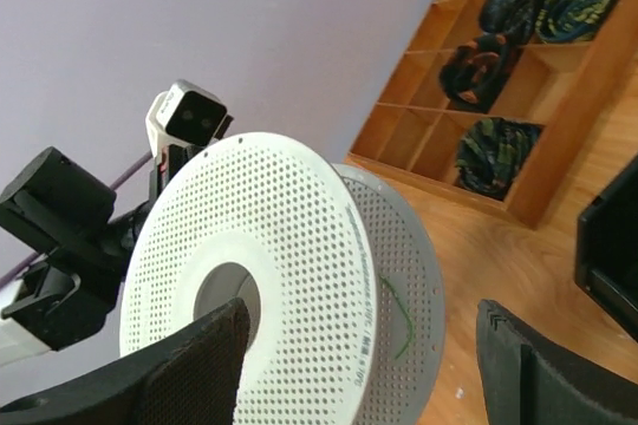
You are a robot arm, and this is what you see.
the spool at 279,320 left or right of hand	Left
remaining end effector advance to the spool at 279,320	2in
